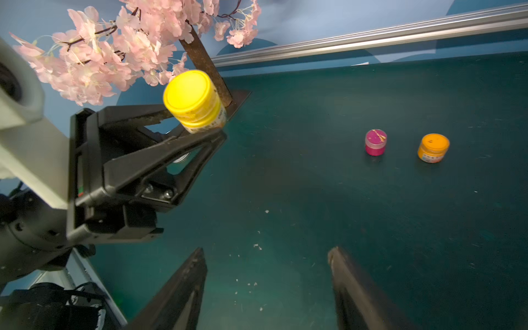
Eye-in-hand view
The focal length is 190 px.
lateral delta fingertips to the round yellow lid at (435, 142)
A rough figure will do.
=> Right 28 cm
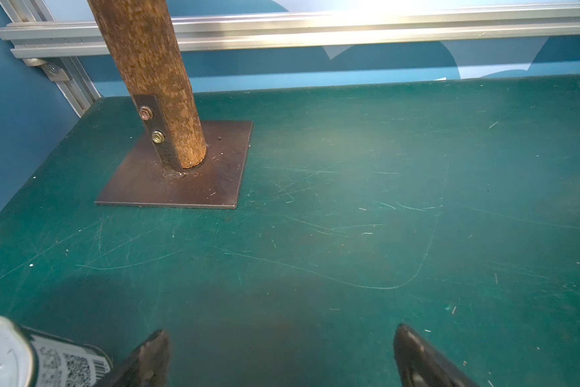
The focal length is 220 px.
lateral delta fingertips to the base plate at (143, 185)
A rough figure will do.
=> Left 14 cm
